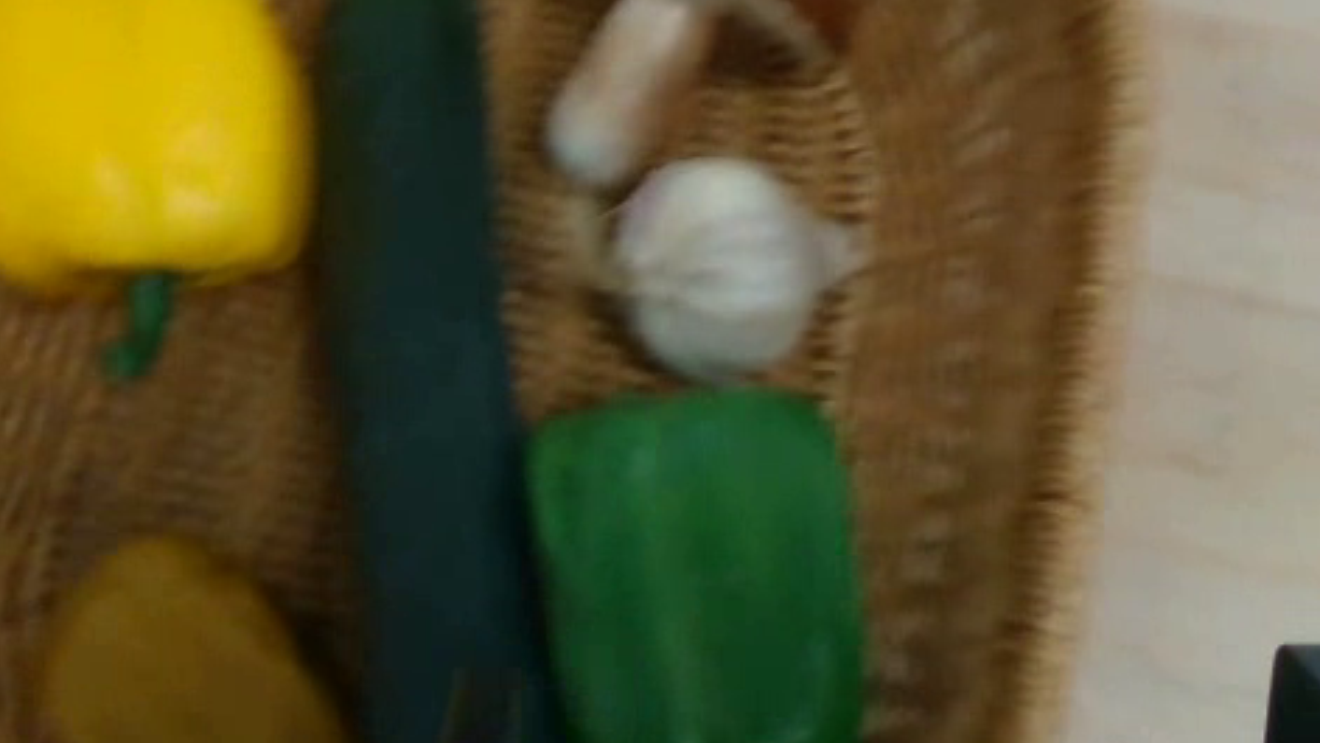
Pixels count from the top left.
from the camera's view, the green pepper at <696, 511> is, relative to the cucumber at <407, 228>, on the right.
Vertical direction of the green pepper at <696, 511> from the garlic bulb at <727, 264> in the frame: down
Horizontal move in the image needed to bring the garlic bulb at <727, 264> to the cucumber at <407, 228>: left.
